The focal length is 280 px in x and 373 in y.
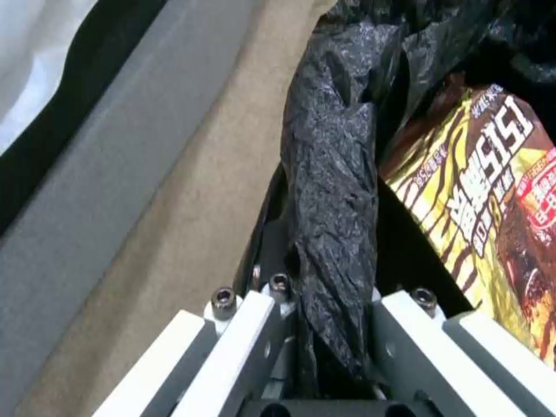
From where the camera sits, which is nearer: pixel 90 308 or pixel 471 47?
pixel 471 47

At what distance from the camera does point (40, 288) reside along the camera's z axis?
35.0 cm

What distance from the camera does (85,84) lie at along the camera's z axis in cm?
31.1

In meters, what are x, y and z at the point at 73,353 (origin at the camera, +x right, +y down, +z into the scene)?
(-0.303, 0.158, 0.413)

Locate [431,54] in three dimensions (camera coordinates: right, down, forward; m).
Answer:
(0.076, -0.059, 0.140)

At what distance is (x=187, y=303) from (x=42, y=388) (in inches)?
8.28

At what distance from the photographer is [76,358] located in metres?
0.41

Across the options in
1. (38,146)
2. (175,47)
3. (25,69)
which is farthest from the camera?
(175,47)

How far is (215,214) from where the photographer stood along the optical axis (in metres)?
0.50

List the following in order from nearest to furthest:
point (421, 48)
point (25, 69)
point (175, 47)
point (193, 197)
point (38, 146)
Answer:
1. point (421, 48)
2. point (25, 69)
3. point (38, 146)
4. point (175, 47)
5. point (193, 197)

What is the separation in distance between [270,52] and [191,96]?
0.25m

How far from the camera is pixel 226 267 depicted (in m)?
0.46

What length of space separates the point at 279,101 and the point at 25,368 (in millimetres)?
538

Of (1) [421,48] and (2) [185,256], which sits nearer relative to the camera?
(1) [421,48]

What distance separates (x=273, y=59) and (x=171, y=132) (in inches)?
11.89

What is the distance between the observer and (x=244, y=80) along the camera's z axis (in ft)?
2.10

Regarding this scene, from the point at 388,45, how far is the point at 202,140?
19.23 inches

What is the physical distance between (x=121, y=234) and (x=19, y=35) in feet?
0.99

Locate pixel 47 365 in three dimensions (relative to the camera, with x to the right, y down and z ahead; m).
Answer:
(-0.337, 0.169, 0.406)

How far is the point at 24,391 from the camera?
0.39m

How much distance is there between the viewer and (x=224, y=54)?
57.9 cm

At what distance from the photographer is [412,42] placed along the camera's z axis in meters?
0.14

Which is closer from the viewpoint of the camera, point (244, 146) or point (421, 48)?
point (421, 48)
